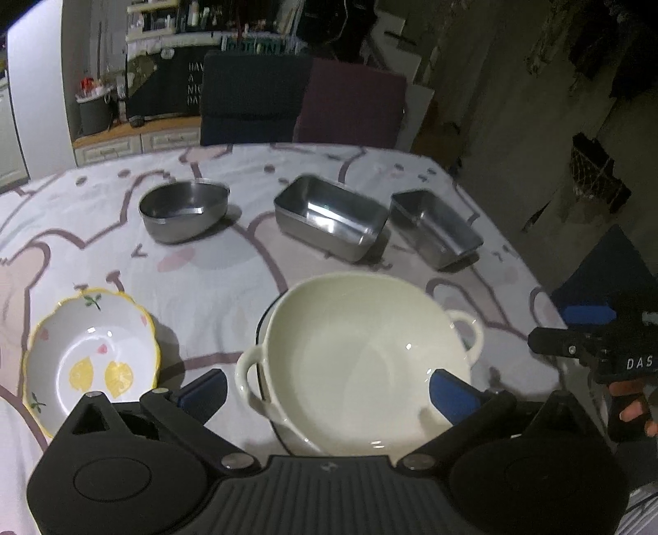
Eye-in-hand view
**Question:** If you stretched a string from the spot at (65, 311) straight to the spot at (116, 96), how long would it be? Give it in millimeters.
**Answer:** 2092 millimeters

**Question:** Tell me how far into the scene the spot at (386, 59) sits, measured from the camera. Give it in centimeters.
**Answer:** 160.9 centimeters

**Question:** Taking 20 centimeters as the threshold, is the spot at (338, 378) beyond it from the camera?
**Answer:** yes

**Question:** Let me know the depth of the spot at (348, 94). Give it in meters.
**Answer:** 1.597 meters

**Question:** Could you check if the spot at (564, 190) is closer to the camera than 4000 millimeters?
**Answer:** yes

